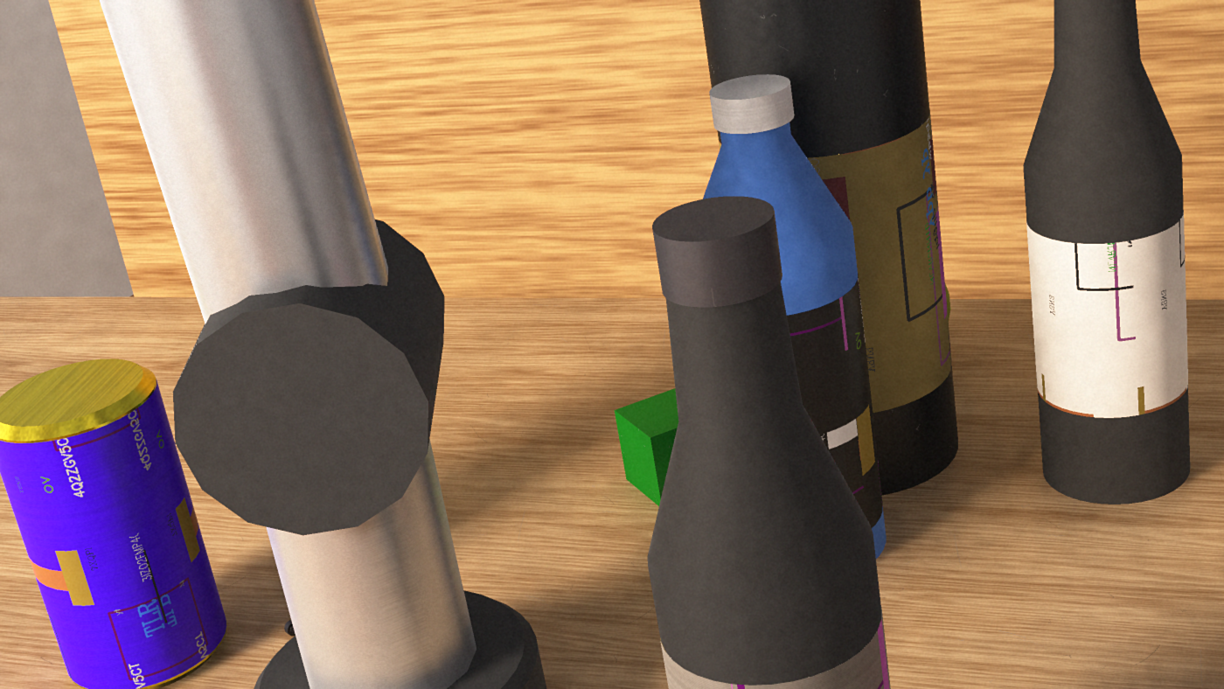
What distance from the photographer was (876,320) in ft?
2.362

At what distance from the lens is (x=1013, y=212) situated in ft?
3.640

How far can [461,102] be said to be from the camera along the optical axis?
1.218 meters

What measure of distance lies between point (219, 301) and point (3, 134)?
283.9cm

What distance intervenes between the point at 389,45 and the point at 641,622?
2.089ft

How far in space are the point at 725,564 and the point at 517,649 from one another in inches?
8.02

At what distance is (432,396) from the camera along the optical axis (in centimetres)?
56.3

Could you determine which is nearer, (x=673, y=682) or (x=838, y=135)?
(x=673, y=682)

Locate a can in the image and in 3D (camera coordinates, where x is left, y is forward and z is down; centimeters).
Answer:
(109,525), at (19.1, 66.8, 6.9)

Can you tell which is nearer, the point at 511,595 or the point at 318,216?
the point at 318,216

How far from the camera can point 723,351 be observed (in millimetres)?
425

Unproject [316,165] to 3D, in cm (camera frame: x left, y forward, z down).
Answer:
(9.0, 53.3, -5.4)

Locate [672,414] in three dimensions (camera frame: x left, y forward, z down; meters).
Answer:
(-0.027, 0.774, 0.031)

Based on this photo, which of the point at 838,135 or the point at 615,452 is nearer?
the point at 838,135

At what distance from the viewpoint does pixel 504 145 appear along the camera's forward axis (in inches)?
48.06

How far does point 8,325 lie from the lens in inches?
44.04

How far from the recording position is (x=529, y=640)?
631mm

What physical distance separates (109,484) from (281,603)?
11.4 centimetres
